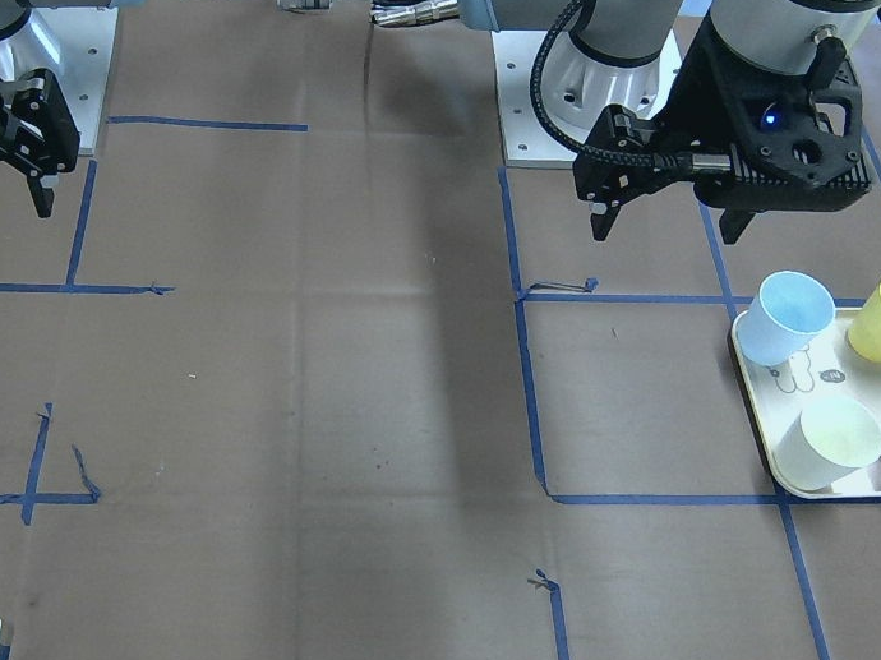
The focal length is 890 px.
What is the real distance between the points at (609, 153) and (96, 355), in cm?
58.7
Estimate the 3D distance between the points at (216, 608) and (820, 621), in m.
0.555
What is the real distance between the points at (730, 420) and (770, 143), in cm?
52.4
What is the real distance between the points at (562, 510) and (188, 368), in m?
0.401
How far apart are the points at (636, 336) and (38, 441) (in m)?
0.629
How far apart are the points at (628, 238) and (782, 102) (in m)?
0.575
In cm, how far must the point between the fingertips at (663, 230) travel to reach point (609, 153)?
10.9
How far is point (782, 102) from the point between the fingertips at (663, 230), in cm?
16.1
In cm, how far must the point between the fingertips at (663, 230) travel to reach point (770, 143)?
17.2
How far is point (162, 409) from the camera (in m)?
0.898
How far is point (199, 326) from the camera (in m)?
0.946
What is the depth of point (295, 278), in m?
0.980
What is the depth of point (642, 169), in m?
0.557
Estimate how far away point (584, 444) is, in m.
0.901
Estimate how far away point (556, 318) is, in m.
0.976
